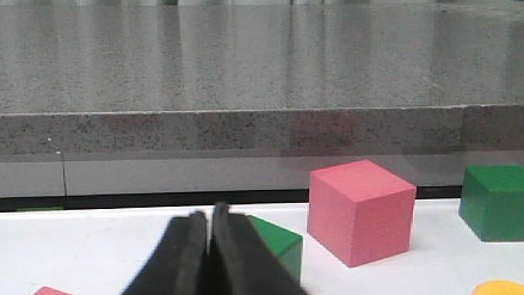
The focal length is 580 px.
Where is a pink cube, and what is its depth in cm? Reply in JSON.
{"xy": [362, 203], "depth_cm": 44.6}
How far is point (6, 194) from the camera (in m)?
0.547
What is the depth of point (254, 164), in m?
0.547
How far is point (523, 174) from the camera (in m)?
0.508
